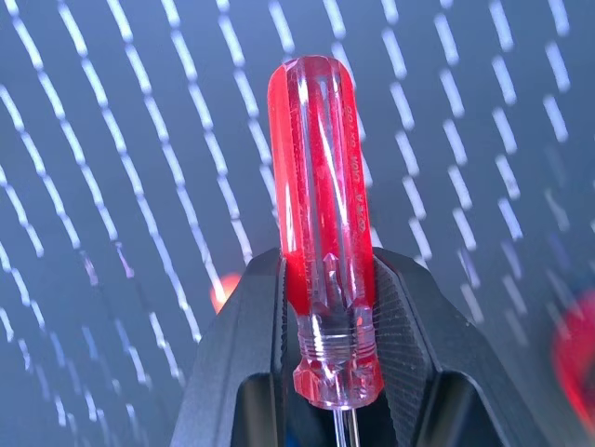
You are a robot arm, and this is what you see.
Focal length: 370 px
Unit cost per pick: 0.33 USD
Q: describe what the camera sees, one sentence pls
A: A screwdriver with a translucent red handle sits between two dark gripper fingers, in front of a dark surface with rows of light dashes and some blurry red shapes.
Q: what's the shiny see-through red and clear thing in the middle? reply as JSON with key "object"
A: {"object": "screwdriver"}
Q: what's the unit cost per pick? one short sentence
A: The unit cost per pick is 0.33 USD.
Q: If you stretched a string from point (237, 64) straight to point (501, 335), how long would it be?
A: 164mm.
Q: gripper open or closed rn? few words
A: Closed around an object
Q: Quick one: depth of the red-handled screwdriver at (321, 224)?
A: 89mm.
Q: What's the camera depth reading for point (394, 77)?
A: 147mm.
Q: Estimate the distance that separates the red-handled screwdriver at (321, 224) and point (473, 368).
A: 44mm.
